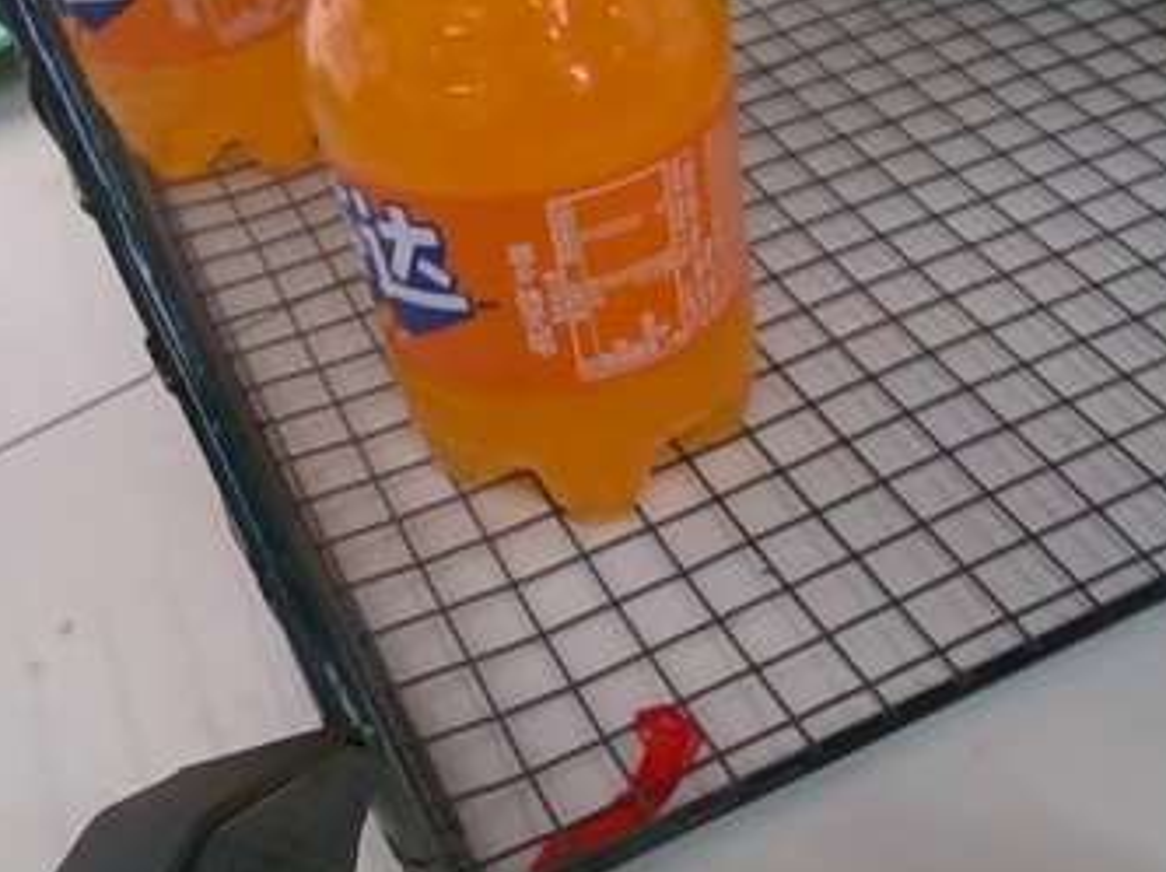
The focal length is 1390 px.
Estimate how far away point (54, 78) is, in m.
0.13
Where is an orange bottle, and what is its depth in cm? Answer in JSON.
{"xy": [519, 54], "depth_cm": 18.3}
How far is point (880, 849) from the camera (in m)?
0.19
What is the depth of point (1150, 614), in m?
0.21
